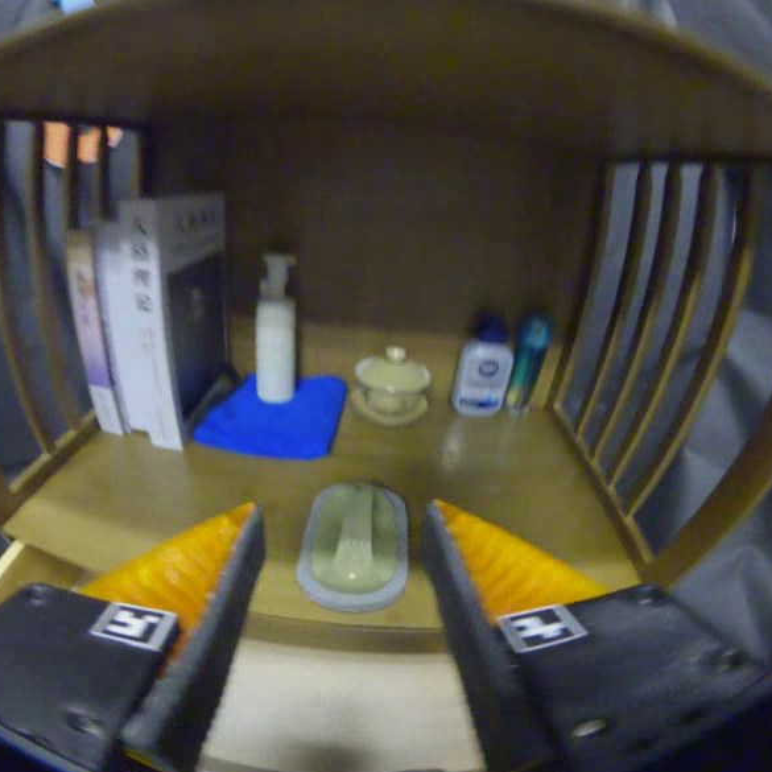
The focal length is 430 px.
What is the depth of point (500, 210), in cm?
42.4
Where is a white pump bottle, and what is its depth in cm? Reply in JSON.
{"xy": [273, 316], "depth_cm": 45.1}
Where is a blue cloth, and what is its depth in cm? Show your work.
Pixel: (285, 432)
Edge pixels: (205, 416), (340, 418)
Span in the image = √((340 - 205)² + (418 - 416)²) = 135 px
Physical span ≈ 14.2 cm
Depth = focal length · physical span / span in the image = 430 · 14.2 / 135 = 45.2 cm
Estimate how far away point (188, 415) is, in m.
0.40
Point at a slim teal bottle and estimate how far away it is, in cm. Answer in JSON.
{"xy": [537, 329], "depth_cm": 44.5}
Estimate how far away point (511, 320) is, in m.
0.47
